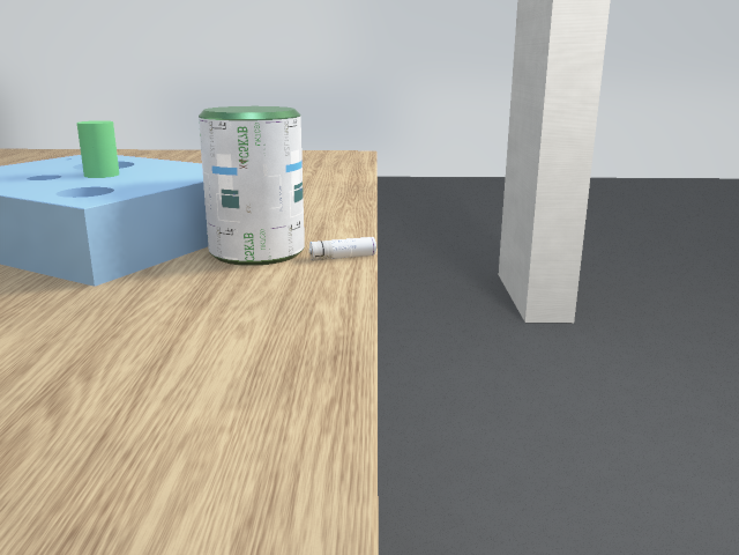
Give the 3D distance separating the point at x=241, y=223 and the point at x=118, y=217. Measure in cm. 8
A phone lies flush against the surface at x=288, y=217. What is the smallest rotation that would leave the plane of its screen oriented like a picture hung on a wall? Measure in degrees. 0
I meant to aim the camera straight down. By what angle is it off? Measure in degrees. 71
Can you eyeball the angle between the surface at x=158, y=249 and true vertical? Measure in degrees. 0
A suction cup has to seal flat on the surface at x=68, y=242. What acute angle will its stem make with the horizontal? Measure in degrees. 0
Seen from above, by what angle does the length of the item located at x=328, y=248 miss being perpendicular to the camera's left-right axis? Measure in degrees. 72
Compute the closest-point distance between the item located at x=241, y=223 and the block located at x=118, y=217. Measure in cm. 1
